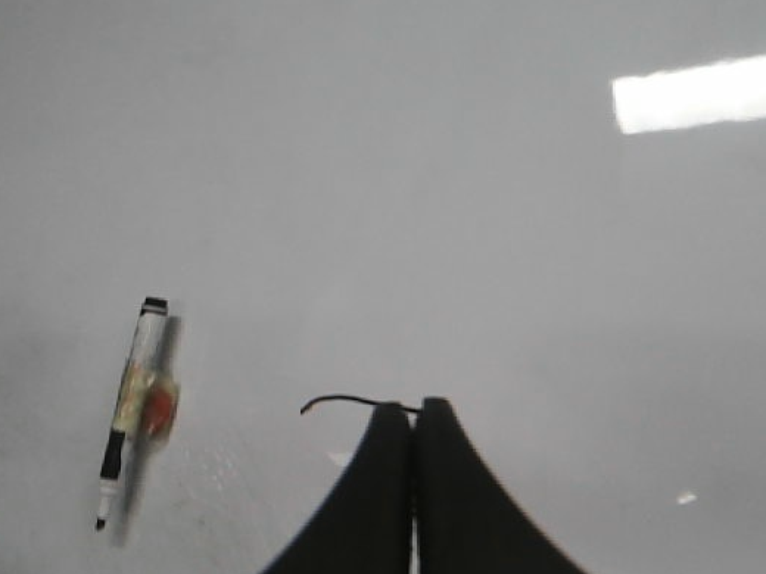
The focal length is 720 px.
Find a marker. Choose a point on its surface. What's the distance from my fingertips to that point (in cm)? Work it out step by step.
Where the fingertips would meet: at (415, 455), depth ≈ 11.7 cm
Marker: at (137, 377), depth ≈ 42.1 cm
Ahead = object depth − fingertip depth = 42.1 − 11.7 = 30.4 cm
Right of the fingertips ≈ -16.0 cm
Down from the fingertips ≈ 3.7 cm
Total distance = √(ahead² + right² + down²) = √(30.4² + (-16.0)² + 3.7²) = 34.6 cm
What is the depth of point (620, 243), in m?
0.336
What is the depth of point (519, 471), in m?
0.335
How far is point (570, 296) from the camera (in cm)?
34.2
